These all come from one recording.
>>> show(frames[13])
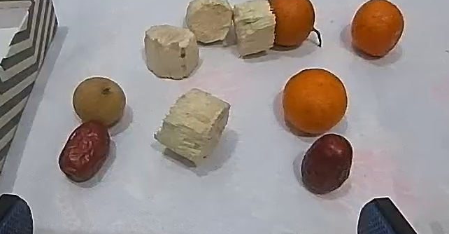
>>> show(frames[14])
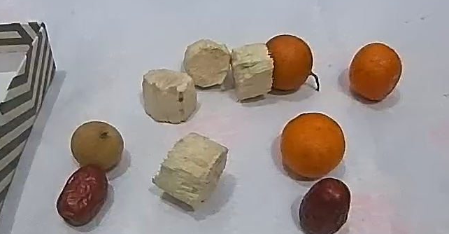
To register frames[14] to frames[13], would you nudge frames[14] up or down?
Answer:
Up.
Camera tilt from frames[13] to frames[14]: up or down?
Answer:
Up.
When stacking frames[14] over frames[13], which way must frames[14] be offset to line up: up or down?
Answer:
Up.
